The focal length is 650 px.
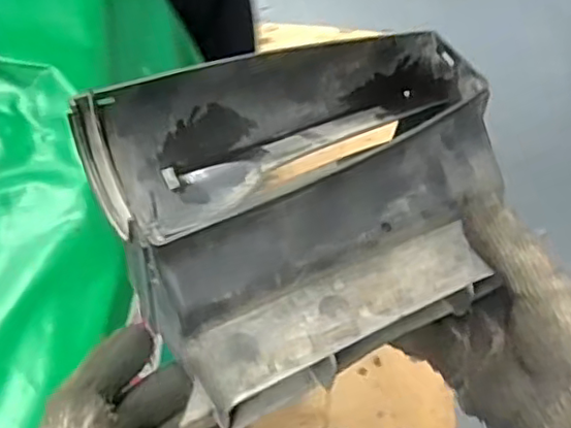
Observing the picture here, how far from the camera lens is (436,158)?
0.348 metres

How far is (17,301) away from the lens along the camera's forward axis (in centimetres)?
60.7

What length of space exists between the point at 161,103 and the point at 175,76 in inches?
0.63

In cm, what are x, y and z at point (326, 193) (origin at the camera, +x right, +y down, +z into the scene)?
(2.0, -1.0, 31.0)

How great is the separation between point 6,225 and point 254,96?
0.368 metres

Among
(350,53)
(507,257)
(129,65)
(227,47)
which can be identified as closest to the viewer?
(507,257)

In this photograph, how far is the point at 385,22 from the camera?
2308 mm

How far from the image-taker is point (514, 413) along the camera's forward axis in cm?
32.7

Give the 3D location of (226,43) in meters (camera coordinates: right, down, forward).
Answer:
(-0.112, -0.326, 1.241)

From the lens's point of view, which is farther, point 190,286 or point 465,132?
point 465,132

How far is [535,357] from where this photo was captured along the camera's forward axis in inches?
12.76

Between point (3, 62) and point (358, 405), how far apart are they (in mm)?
1081

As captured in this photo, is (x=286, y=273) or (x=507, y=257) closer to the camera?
(x=286, y=273)

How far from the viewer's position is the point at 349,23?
2.369m

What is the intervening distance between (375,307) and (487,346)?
0.088 metres

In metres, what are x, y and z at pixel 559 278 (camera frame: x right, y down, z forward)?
(0.140, 0.033, 0.326)

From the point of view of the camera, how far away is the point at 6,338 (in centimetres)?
59.3

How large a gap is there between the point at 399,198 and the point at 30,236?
0.425 m

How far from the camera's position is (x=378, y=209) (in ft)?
1.068

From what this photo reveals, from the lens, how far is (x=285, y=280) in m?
0.302

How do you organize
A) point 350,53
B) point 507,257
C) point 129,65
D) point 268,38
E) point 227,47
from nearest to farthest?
point 507,257 < point 350,53 < point 129,65 < point 227,47 < point 268,38

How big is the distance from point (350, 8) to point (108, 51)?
174.5cm

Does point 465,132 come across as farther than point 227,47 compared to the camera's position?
No
